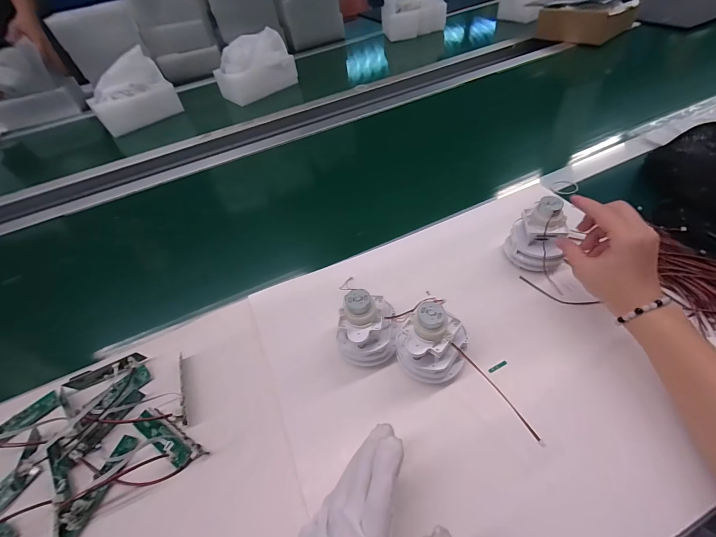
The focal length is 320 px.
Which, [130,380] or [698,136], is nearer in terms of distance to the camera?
[130,380]

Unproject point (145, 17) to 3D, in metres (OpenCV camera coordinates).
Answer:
(-0.710, -0.837, 1.082)

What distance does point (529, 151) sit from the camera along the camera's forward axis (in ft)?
4.405

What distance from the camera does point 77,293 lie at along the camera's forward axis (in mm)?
966

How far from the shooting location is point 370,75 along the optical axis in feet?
3.168

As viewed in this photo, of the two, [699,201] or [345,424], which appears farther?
[699,201]

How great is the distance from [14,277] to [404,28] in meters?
1.339

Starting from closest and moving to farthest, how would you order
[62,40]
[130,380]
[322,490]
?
1. [322,490]
2. [130,380]
3. [62,40]

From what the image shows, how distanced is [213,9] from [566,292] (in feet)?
4.512

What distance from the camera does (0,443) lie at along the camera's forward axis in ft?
1.130

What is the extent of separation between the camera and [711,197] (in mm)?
394

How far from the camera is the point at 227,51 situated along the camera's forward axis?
0.881 meters

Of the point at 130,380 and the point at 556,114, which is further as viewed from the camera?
the point at 556,114

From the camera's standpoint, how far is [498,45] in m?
0.991

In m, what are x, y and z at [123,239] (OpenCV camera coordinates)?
(-0.743, -0.092, 1.026)

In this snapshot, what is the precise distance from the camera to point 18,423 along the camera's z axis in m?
0.351

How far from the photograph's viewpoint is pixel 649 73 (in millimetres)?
1030

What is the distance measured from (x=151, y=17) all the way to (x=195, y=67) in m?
0.232

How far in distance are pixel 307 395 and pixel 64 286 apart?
93.0 centimetres

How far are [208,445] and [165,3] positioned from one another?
4.641 feet

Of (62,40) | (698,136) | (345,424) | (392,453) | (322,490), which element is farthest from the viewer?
(62,40)

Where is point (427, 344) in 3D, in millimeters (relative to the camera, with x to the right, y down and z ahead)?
(64, 71, 300)

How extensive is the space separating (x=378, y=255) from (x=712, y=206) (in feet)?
1.349
